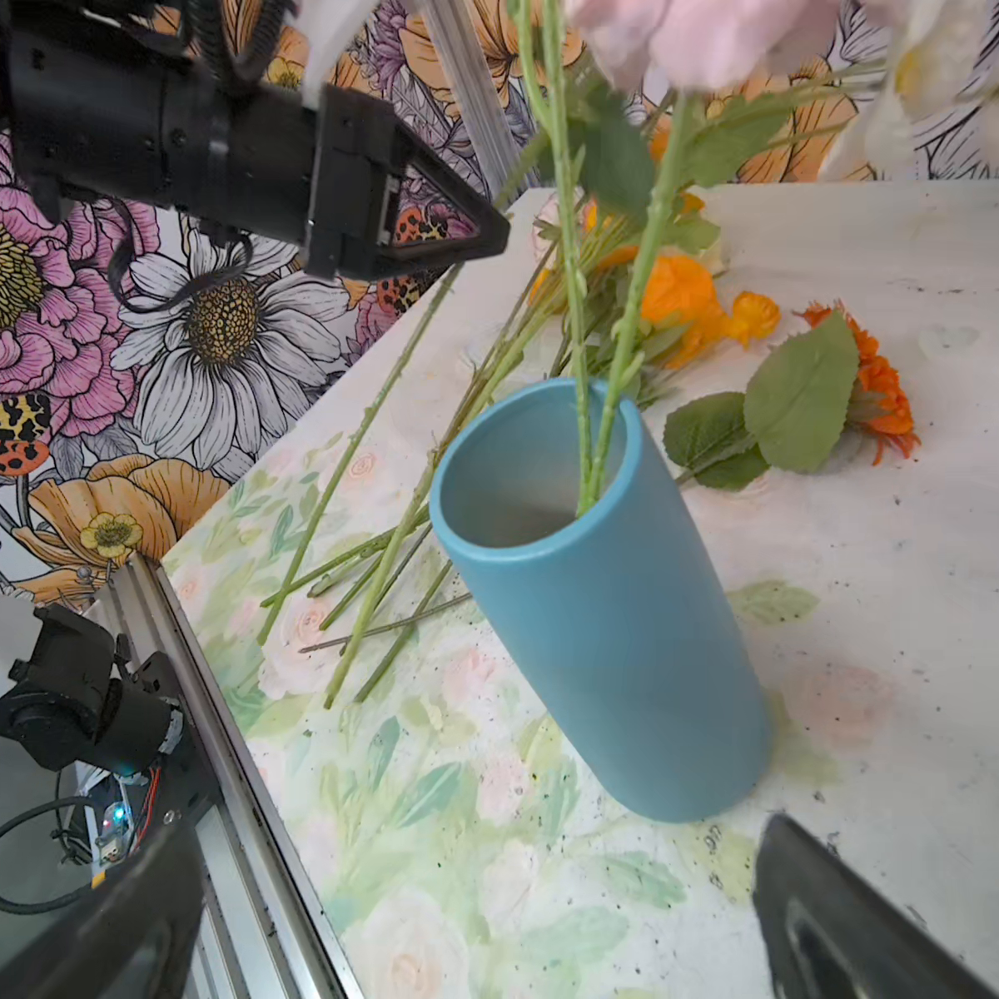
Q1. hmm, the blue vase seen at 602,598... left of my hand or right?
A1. right

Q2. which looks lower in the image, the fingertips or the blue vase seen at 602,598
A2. the fingertips

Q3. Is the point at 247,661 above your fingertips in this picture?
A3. yes

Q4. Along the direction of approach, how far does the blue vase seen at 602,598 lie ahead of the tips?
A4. 7.4 cm

